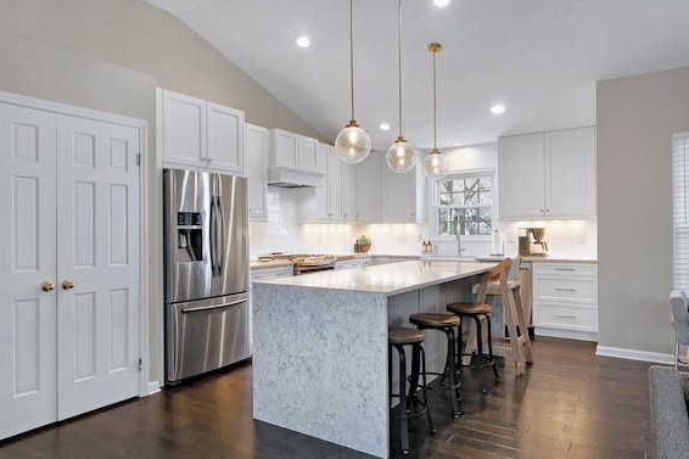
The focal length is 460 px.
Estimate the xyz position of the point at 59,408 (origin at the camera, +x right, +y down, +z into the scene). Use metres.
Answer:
(-1.87, 1.17, 2.93)

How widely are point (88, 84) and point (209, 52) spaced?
1.82 metres

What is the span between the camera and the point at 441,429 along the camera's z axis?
2864mm

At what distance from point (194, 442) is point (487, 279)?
258cm

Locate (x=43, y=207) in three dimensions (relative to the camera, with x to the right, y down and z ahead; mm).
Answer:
(-1921, -140, 2858)

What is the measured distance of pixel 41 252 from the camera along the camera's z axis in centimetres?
285

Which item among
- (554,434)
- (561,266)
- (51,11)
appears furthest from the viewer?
(561,266)

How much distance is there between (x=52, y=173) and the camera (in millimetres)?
2911

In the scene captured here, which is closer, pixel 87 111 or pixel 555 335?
pixel 87 111

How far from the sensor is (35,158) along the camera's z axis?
2.83 metres

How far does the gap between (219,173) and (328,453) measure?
2.63m

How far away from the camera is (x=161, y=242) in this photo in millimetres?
3634

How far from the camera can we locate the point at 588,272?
518 cm

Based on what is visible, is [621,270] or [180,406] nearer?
[180,406]

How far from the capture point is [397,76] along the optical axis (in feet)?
16.2

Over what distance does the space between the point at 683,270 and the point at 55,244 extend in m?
5.09

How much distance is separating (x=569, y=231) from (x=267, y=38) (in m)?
4.24

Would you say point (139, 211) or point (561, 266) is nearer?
point (139, 211)

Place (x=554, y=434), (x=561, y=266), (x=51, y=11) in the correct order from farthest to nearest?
(x=561, y=266), (x=51, y=11), (x=554, y=434)

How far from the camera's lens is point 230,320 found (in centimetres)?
411

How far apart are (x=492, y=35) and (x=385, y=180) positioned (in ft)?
9.58

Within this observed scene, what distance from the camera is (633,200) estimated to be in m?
4.41

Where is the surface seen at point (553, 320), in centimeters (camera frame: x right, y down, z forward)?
(240, 105, 538)
